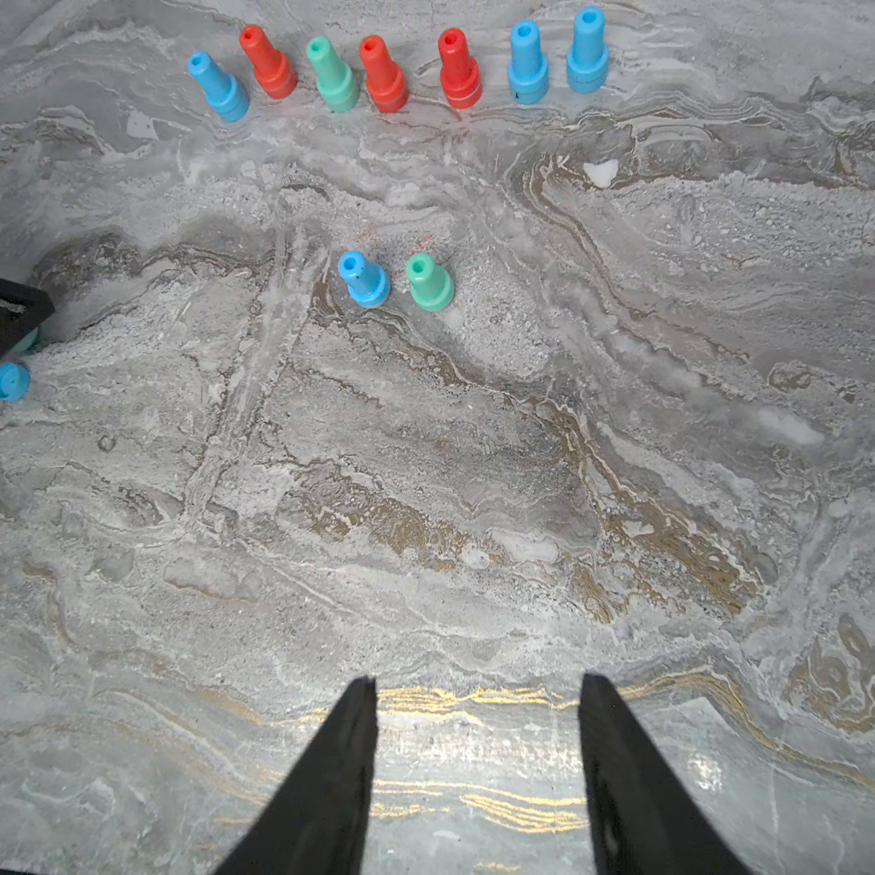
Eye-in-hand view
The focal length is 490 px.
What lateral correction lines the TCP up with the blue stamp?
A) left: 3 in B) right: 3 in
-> A
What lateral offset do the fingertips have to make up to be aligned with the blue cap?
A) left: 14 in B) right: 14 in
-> A
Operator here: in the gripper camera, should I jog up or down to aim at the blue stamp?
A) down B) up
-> B
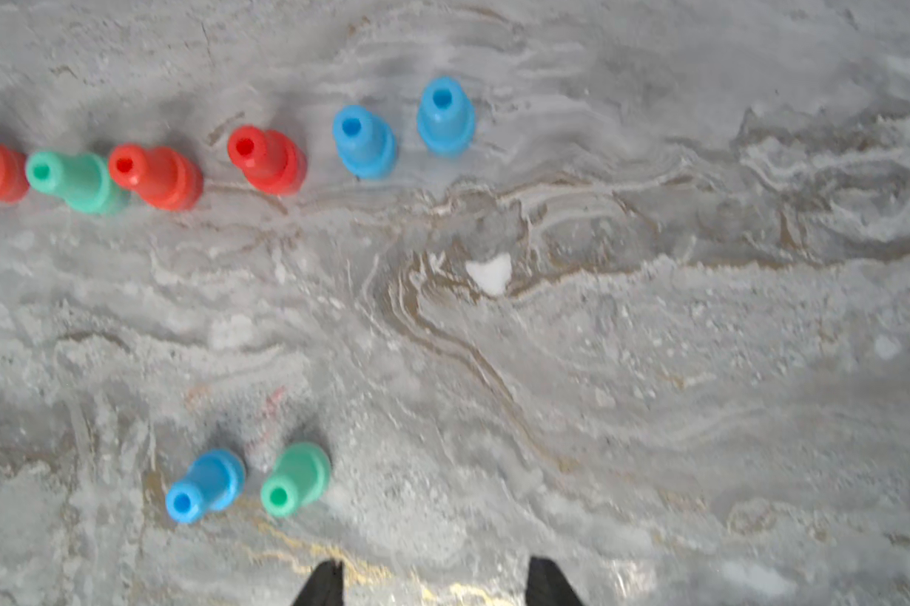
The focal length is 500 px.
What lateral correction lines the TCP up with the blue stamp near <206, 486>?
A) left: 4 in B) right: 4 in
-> A
